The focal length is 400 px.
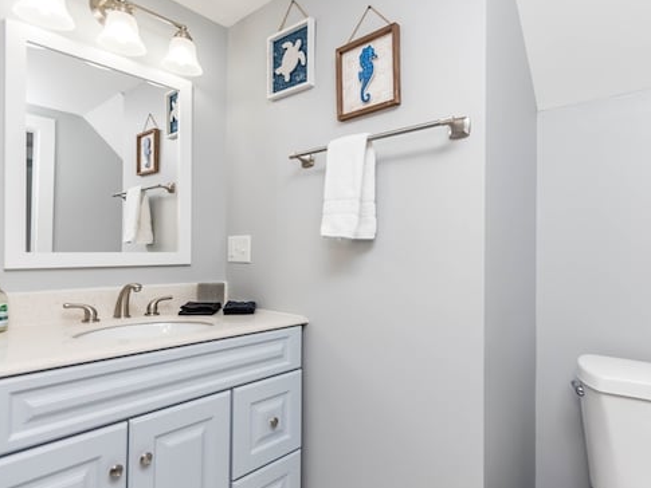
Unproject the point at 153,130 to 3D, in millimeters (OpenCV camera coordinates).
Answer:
(-715, -475, 1719)

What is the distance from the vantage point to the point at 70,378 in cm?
96

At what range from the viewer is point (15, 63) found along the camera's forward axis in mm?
1353

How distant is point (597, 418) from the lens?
1.06 meters

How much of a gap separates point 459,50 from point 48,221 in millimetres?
1453

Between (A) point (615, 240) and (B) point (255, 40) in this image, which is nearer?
(A) point (615, 240)

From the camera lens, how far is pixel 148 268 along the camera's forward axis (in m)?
1.70

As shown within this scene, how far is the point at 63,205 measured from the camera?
1.47m

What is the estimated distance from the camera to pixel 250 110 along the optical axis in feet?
5.92

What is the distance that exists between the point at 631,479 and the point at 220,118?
2016 millimetres

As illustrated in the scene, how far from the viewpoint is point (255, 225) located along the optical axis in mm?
1765

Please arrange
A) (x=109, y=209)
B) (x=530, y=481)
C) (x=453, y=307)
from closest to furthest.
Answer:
(x=453, y=307) → (x=530, y=481) → (x=109, y=209)

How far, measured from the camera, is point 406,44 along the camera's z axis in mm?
1239

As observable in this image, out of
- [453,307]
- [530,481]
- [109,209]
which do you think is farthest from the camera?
[109,209]

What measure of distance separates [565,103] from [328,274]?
103 cm

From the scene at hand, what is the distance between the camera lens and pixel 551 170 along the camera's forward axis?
4.48 ft

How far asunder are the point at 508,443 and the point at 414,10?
137 centimetres

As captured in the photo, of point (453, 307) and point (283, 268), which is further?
point (283, 268)

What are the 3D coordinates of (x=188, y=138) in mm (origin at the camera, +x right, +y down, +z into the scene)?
(-600, -465, 1800)

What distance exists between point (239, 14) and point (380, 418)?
1789 millimetres

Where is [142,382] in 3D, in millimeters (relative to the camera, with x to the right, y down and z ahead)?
(-477, 366, 1074)

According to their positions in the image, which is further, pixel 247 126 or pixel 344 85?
pixel 247 126

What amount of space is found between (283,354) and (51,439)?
0.69 metres
